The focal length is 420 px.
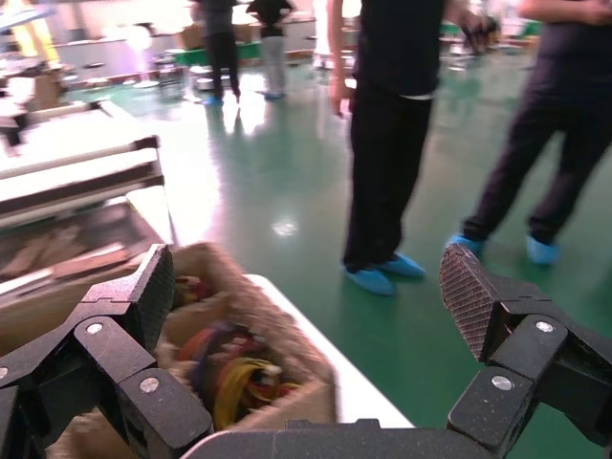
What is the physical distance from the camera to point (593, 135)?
1.691 m

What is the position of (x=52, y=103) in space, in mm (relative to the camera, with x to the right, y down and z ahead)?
(-1437, -712, 2258)

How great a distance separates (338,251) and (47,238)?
53.41 inches

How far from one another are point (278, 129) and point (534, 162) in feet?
8.841

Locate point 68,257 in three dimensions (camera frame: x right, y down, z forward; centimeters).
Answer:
(-84.7, 10.0, 142.5)

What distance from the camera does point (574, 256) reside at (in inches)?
84.99

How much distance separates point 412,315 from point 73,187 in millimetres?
1383

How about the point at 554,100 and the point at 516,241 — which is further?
the point at 516,241

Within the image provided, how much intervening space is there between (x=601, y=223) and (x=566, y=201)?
2.420 ft

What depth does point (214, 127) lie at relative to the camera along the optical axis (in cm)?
426.2

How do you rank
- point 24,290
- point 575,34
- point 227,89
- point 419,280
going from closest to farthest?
point 24,290 < point 575,34 < point 419,280 < point 227,89

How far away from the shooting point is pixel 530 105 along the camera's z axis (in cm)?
171.0

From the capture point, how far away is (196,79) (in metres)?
5.965

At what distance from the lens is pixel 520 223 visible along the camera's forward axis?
2447 mm

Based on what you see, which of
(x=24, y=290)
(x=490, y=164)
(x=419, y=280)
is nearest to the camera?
(x=24, y=290)

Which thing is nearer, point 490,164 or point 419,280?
point 419,280

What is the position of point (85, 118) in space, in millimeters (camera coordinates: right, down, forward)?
(-757, -383, 1380)

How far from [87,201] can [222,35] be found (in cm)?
424.4

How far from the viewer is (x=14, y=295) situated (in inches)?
48.83

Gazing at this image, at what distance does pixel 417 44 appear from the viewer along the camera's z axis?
1340 mm

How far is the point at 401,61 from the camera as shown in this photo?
135.6 cm

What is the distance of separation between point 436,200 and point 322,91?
3210mm

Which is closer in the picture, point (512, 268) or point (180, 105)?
point (512, 268)
